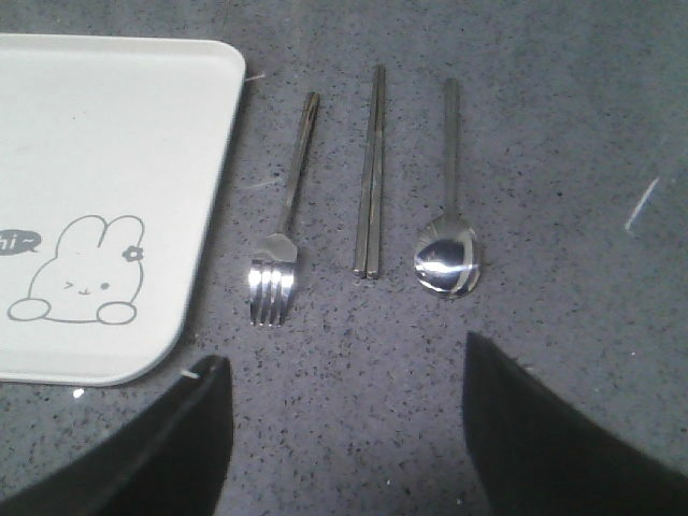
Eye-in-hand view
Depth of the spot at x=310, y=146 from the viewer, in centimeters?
Roughly 35.1 centimeters.
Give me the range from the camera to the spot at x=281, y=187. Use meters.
0.331 meters, roughly.
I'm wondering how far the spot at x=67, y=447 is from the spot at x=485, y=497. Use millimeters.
Estimated: 186 millimeters.
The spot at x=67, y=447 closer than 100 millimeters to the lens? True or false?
False.
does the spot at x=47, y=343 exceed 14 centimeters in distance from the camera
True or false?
True.
